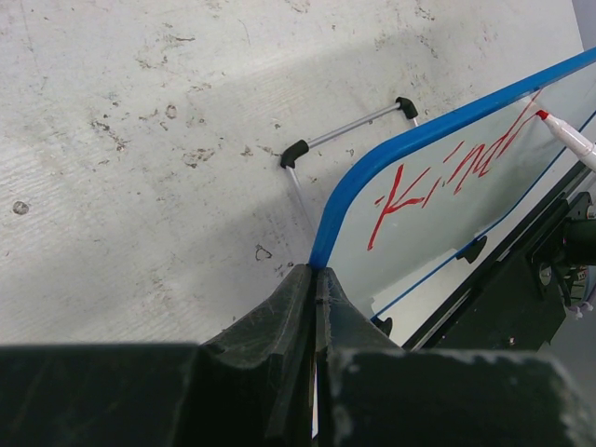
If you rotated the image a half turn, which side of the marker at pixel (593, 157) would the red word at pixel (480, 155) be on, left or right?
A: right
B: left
A
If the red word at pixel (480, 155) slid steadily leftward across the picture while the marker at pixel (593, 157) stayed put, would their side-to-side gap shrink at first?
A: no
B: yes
A
